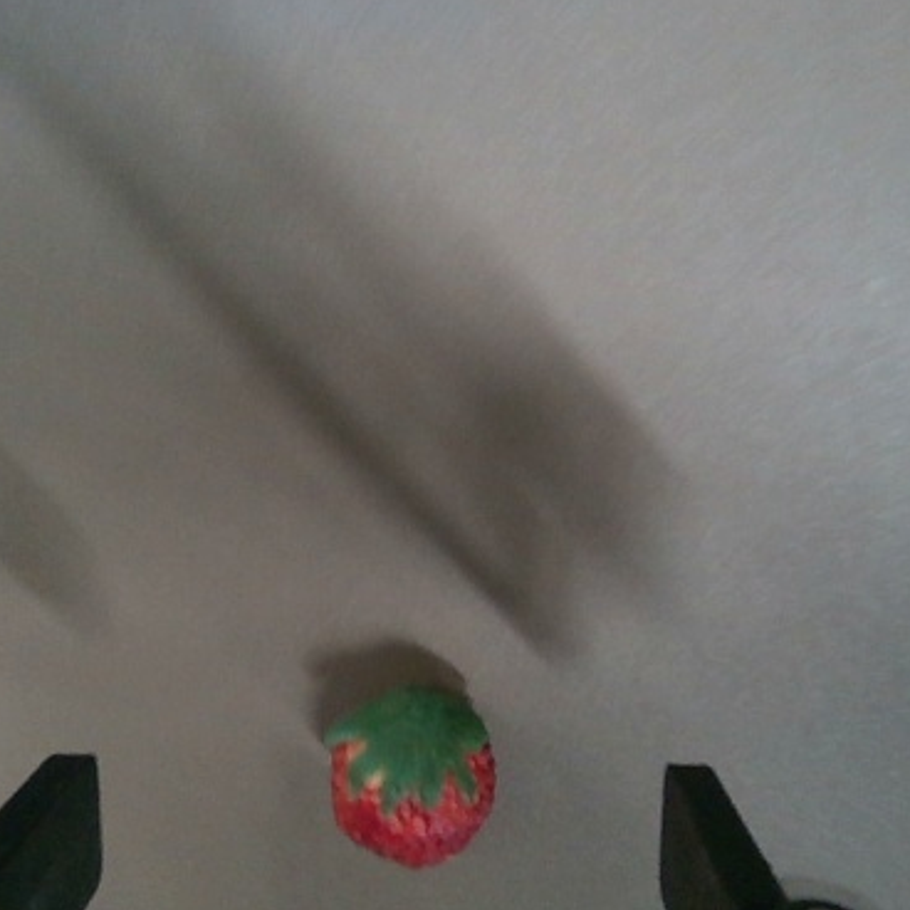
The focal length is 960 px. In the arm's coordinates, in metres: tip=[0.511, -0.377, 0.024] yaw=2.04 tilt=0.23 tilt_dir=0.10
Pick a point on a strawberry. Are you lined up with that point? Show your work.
Strawberry: at (411, 755)
Where the gripper would land: (390, 781)
Gap right in the image: about 0.003 m
Gap up in the image: about 0.003 m
Image right, in the arm's axes = (cos(yaw), sin(yaw)) = (cos(2.04), sin(2.04)) = (-0.452, 0.892)
Image up, in the arm's axes = (-sin(yaw), cos(yaw)) = (-0.892, -0.452)
Move = gap right * image right + gap up * image up = 0.003 * (-0.452, 0.892) + 0.003 * (-0.892, -0.452) = (-0.004, 0.001) m
Goal = tip + move = (0.511, -0.377) + (-0.004, 0.001) = (0.507, -0.376) m
Length of the move = sqrt((-0.004)^2 + 0.001^2) = 0.004 m
Lined up (within 0.02 m)? 0.004 < 0.02, so yes
